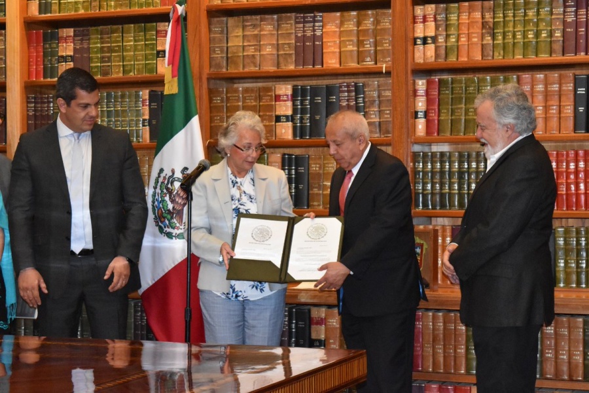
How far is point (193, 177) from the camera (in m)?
3.268
